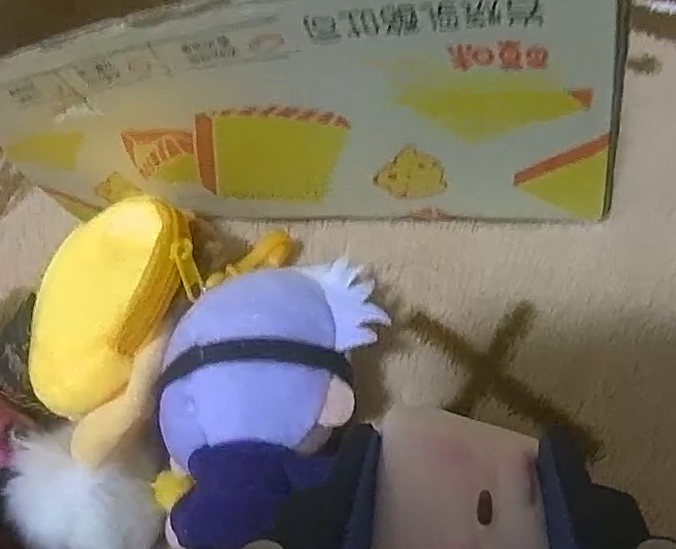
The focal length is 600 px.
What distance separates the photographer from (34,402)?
217 mm

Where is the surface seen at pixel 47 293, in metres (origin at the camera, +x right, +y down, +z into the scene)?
(-0.110, 0.006, 0.206)

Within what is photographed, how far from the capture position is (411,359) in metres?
0.194

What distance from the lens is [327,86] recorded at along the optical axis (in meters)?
0.158

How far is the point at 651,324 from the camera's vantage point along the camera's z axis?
0.555 ft

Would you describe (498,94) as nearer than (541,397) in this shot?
Yes

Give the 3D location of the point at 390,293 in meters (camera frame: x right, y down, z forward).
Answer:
(0.018, 0.007, 0.208)

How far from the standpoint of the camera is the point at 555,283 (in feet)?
0.616

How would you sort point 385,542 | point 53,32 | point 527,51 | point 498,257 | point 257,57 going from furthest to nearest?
point 53,32 → point 498,257 → point 257,57 → point 527,51 → point 385,542

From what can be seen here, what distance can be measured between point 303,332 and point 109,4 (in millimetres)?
228

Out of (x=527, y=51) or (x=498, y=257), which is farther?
(x=498, y=257)

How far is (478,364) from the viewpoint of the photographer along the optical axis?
18.5 centimetres

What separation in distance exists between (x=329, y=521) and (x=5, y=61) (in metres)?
0.171

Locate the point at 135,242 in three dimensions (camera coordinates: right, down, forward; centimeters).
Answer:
(-7.0, -1.1, 19.7)

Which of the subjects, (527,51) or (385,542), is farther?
(527,51)

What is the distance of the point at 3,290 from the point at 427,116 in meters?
0.242

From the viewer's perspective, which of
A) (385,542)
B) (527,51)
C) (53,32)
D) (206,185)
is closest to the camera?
(385,542)

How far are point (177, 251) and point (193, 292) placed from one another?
0.014m

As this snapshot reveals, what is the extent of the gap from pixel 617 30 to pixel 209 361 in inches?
5.17

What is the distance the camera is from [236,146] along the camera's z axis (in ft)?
0.637

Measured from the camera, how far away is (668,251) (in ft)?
0.581

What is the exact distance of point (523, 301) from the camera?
18.9 centimetres

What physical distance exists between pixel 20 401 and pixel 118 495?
78 millimetres
